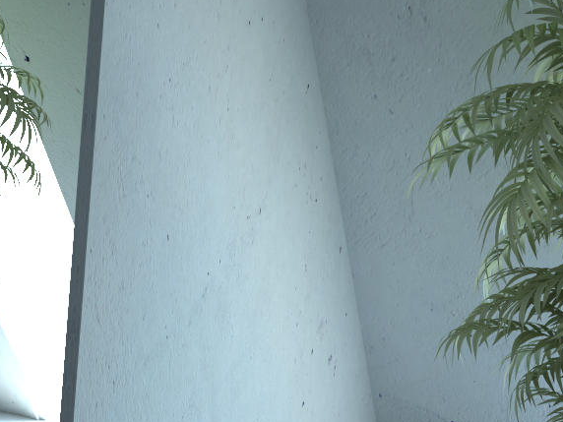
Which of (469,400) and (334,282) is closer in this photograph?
(334,282)

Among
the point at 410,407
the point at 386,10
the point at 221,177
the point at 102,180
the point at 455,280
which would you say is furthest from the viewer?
the point at 410,407

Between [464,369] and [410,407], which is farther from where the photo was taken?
[410,407]

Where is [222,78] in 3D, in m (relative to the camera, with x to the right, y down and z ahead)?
(-0.14, -0.32, 2.10)

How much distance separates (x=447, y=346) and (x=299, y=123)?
1.07m

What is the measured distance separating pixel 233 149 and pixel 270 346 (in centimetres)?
62

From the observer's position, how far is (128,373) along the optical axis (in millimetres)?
1819

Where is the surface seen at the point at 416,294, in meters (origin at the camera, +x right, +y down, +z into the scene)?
(0.47, 0.29, 2.99)

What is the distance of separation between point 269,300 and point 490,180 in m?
0.77

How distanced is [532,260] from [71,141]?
163 centimetres

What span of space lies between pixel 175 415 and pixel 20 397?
53 cm

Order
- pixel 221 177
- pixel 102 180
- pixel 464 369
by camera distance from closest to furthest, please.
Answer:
pixel 102 180
pixel 221 177
pixel 464 369

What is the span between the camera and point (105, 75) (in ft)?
5.51

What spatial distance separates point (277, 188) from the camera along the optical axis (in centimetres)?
243

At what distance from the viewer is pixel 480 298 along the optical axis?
9.48 ft

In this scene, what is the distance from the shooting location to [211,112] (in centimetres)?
206

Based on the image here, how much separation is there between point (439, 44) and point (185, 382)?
1.15 m

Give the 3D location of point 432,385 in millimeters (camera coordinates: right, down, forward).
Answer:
(564, 650, 3217)

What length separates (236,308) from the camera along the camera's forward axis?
88.7 inches

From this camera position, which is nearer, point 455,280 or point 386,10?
point 386,10

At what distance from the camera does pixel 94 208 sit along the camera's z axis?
1.68 meters

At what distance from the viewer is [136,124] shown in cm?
178

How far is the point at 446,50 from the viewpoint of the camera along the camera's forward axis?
2.43m
